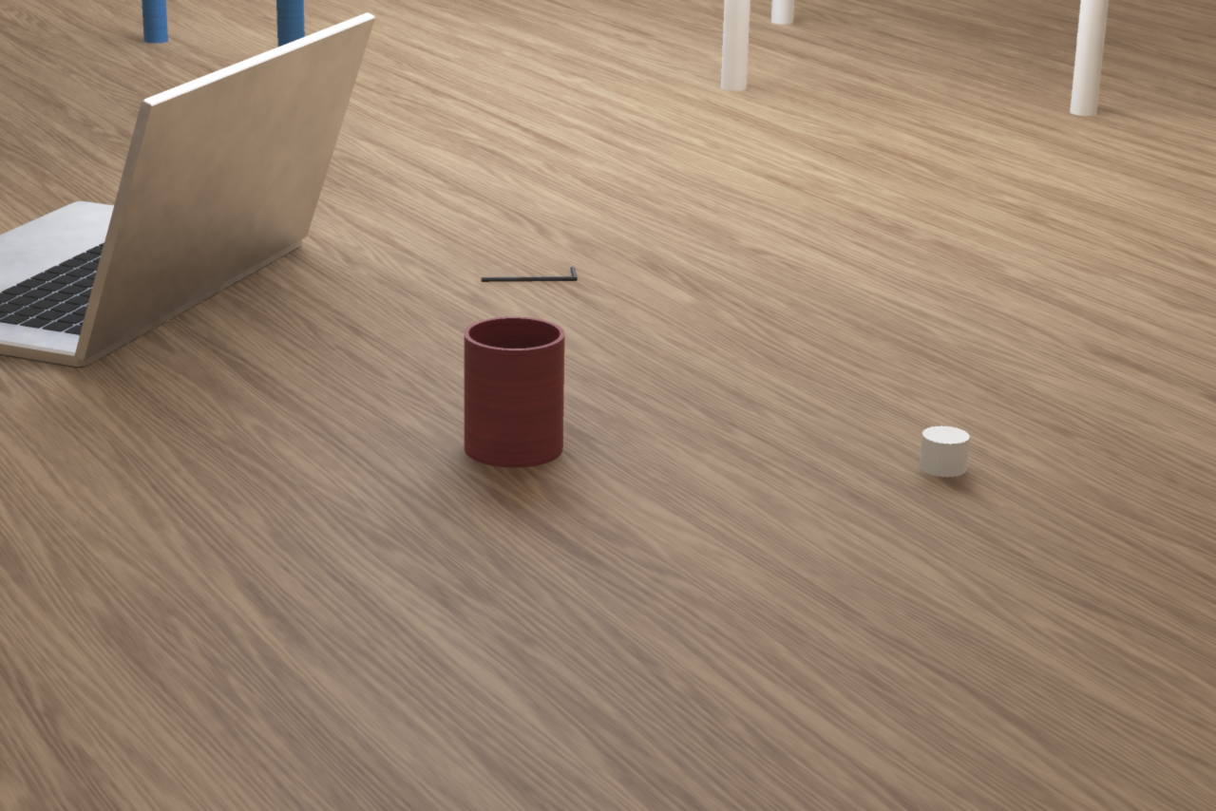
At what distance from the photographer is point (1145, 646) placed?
1.19m

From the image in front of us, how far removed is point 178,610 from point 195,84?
45.4cm

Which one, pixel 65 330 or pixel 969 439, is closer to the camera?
pixel 969 439

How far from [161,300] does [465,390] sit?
0.33 m

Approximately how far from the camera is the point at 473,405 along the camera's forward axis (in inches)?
55.25

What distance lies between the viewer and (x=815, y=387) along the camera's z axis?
1.55 meters

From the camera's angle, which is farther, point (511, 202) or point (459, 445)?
point (511, 202)

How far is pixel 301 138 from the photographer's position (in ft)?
5.66

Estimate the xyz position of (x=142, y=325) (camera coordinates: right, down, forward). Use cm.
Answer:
(-34.4, -5.9, 161.6)

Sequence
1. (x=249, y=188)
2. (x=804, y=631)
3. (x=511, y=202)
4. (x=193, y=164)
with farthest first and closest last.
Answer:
(x=511, y=202)
(x=249, y=188)
(x=193, y=164)
(x=804, y=631)

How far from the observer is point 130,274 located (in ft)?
5.10

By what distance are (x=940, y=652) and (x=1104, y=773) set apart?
138 mm

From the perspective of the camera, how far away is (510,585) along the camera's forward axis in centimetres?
124.7

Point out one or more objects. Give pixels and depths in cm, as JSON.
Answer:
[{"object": "laptop", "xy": [184, 203], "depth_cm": 158.2}, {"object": "hex key", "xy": [533, 278], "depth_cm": 176.4}]

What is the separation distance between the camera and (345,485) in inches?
54.10

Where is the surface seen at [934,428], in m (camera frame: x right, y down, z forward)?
(0.212, 0.015, 1.423)

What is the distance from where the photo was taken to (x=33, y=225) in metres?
1.84

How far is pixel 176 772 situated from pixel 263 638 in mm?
141
